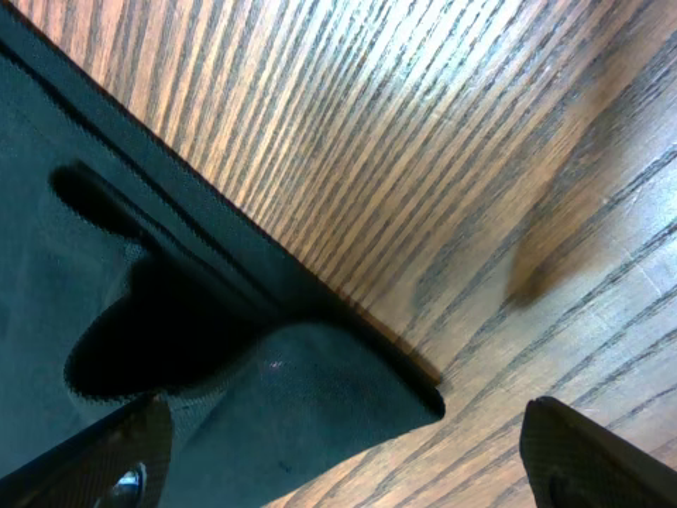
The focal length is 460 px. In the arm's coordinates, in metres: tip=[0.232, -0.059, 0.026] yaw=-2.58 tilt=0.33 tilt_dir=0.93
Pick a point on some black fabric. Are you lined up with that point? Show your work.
Black fabric: at (78, 251)
Spot straight below the gripper: (386, 314)
Gap right in the image ≈ -0.099 m
Gap up in the image ≈ 0.004 m
Image right, in the arm's axes = (cos(yaw), sin(yaw)) = (cos(-2.58), sin(-2.58)) = (-0.846, -0.533)
Image up, in the arm's axes = (-sin(yaw), cos(yaw)) = (0.533, -0.846)
Move = gap right × image right + gap up × image up = -0.099 × (-0.846, -0.533) + 0.004 × (0.533, -0.846) = (0.086, 0.049) m
Target = tip + move = (0.232, -0.059) + (0.086, 0.049) = (0.318, -0.010) m
Length of the move = √(0.086² + 0.049²) = 0.099 m
Lined up (within 0.02 m)? 0.099 ≥ 0.02, so no
